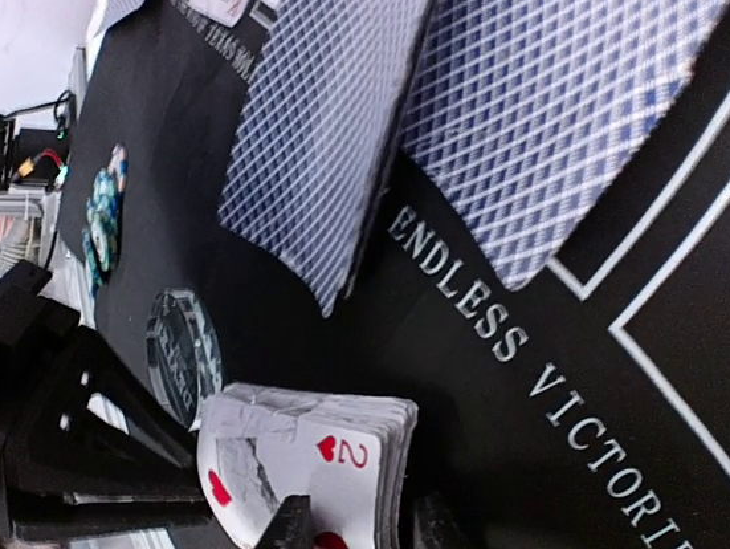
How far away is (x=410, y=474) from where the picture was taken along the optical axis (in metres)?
0.097

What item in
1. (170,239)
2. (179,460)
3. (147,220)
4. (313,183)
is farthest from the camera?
(147,220)

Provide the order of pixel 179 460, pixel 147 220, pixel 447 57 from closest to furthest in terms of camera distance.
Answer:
1. pixel 447 57
2. pixel 179 460
3. pixel 147 220

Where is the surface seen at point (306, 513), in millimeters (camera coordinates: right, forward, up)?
(-12, 82, -48)

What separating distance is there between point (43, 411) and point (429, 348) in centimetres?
11.3

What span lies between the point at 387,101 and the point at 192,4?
0.489 ft

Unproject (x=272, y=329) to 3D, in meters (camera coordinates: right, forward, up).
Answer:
(-0.028, 0.133, -0.016)

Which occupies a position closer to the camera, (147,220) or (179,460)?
(179,460)

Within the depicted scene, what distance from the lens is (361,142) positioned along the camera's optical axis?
0.294 feet

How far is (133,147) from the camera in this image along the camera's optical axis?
9.22 inches

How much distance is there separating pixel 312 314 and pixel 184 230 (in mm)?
90

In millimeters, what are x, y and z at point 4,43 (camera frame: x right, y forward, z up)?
(-500, 430, 326)

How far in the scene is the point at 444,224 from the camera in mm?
90

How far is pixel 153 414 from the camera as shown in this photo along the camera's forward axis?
0.146 meters

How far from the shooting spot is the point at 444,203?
8.9cm

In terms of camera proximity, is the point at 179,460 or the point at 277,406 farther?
the point at 179,460

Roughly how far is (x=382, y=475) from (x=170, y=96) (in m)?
0.195

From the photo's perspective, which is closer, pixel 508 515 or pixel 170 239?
pixel 508 515

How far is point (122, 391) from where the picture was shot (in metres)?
0.145

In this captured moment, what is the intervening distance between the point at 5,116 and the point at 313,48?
0.446 metres

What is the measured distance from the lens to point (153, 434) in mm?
145

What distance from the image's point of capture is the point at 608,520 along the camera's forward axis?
0.210 feet

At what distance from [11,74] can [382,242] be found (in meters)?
0.698
